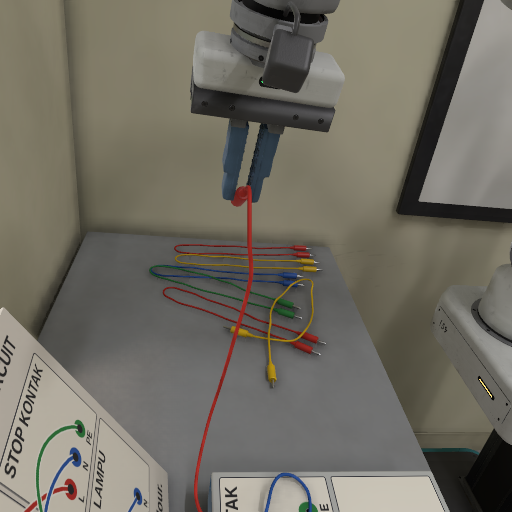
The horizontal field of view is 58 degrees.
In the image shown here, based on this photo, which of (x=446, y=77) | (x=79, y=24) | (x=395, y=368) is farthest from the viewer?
(x=395, y=368)

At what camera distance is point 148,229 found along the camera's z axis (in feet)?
3.64

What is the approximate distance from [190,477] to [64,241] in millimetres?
581

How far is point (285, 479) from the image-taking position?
535 mm

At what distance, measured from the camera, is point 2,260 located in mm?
647

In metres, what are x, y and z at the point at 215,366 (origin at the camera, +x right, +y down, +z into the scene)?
(-0.065, 0.179, 0.752)

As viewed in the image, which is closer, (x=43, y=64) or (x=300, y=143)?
(x=43, y=64)

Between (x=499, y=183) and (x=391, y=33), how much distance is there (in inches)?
17.62

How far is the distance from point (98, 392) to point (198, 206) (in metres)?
0.53

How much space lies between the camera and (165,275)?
3.125ft

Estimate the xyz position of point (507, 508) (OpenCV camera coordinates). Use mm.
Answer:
(577, 580, 1069)

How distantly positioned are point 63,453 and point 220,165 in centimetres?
74.8

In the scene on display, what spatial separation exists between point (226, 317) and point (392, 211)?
0.53 meters

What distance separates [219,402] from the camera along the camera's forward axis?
2.263 ft

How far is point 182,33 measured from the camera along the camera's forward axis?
35.45 inches

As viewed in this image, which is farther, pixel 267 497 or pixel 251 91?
pixel 267 497

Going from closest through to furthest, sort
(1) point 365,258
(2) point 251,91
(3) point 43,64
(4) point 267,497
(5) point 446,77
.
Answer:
(2) point 251,91 < (4) point 267,497 < (3) point 43,64 < (5) point 446,77 < (1) point 365,258

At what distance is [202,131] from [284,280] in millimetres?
365

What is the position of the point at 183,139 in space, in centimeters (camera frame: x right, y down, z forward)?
(-15.7, -25.2, 100.6)

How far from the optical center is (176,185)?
1.06 m

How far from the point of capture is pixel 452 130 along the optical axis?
1030mm

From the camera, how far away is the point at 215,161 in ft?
3.41

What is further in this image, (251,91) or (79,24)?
(79,24)
